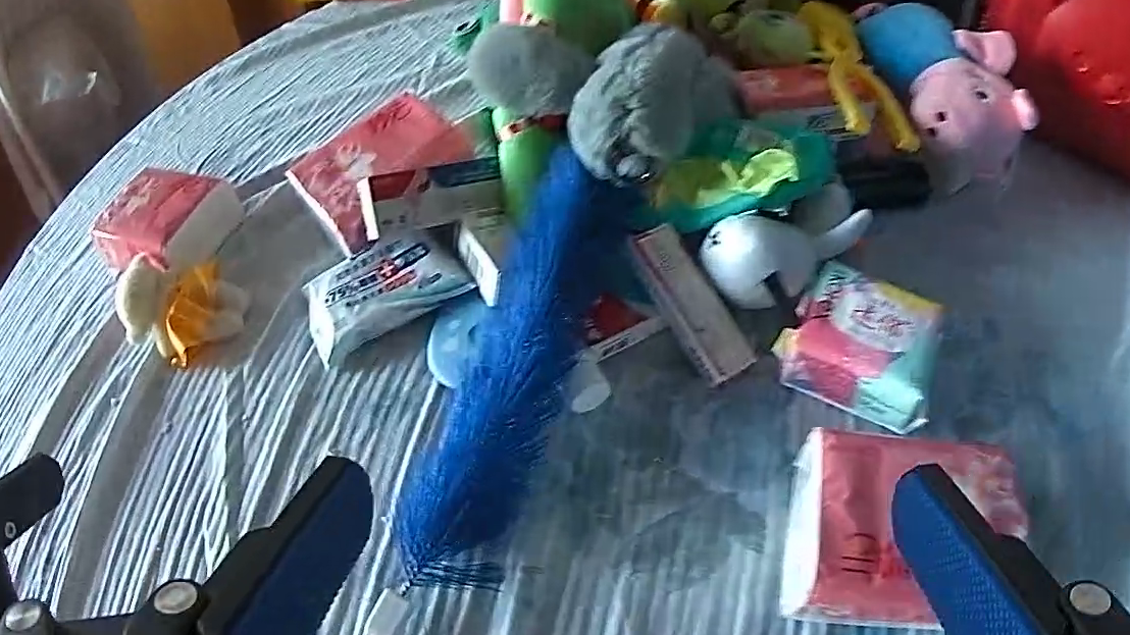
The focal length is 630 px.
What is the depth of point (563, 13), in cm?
37.3
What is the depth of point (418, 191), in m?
0.376
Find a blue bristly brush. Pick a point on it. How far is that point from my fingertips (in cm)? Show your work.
Where the fingertips would meet: pixel (630, 458), depth ~ 12.9 cm
Blue bristly brush: pixel (459, 504), depth ~ 27.4 cm
Ahead = object depth - fingertip depth = 27.4 - 12.9 = 14.5 cm
Right of the fingertips ~ -7.9 cm
Down from the fingertips ~ 6.5 cm
Total distance = sqrt(ahead**2 + right**2 + down**2) = sqrt(14.5**2 + (-7.9)**2 + 6.5**2) = 17.7 cm
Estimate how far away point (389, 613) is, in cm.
26.1
